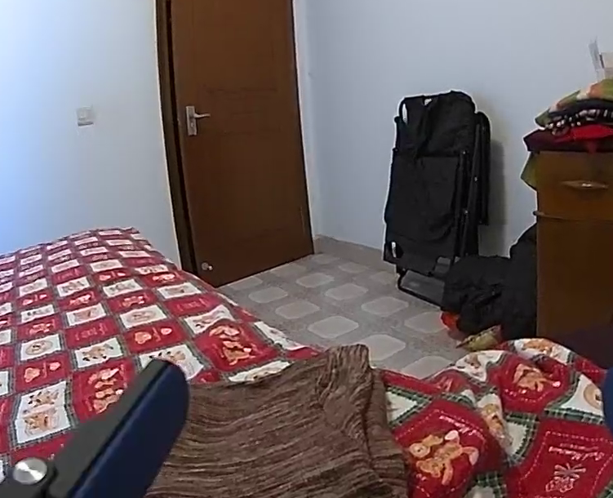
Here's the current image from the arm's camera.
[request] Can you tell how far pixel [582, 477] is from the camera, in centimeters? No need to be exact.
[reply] 28
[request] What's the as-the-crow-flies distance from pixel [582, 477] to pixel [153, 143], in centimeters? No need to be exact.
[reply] 248
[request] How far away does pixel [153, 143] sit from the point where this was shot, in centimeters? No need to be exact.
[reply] 245
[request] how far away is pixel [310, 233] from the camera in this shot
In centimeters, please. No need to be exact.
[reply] 301
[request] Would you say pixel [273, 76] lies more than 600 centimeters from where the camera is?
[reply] Nope
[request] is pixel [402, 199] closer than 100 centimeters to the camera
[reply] Nope
